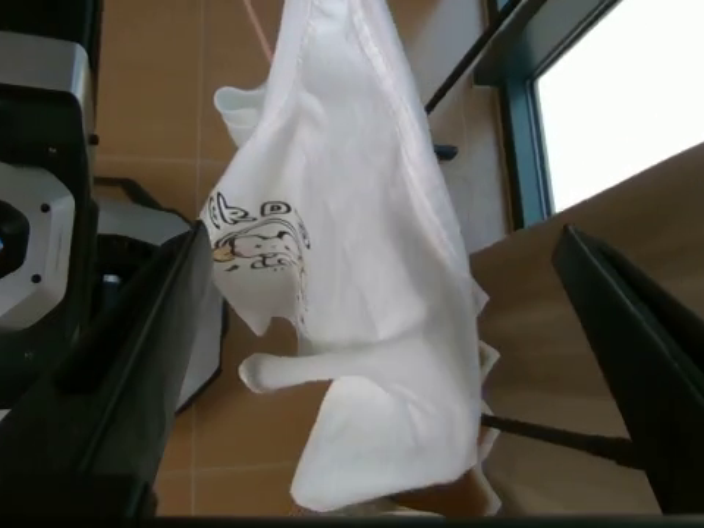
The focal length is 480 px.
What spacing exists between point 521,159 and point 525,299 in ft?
1.86

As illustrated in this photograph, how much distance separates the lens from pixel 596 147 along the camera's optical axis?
1335mm

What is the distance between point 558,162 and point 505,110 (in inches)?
10.02

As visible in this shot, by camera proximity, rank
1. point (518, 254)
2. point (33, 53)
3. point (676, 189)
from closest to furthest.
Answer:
point (33, 53) → point (676, 189) → point (518, 254)

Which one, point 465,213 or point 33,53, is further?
point 465,213

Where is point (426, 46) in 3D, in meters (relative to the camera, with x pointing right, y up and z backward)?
(0.255, 0.744, -1.598)

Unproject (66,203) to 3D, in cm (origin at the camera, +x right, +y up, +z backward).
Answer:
(-25.9, 5.6, -42.3)

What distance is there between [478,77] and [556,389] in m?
1.07

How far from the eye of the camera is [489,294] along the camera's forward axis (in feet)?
4.50

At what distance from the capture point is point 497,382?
1296 mm

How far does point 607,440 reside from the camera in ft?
1.85

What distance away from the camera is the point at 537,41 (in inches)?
54.78

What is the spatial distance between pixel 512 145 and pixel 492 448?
945mm

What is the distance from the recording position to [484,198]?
1.53 meters

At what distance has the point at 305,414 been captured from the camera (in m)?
1.28

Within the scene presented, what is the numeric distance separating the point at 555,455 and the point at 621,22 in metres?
1.12

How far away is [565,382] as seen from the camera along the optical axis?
98.8cm

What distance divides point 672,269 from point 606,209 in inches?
6.57

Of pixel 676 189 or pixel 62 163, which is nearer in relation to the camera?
pixel 62 163

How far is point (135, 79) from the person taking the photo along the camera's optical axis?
1315 mm

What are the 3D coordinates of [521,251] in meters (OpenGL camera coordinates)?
(0.422, 0.032, -1.169)

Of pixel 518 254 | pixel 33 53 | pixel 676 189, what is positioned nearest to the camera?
pixel 33 53

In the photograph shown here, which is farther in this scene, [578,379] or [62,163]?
[578,379]
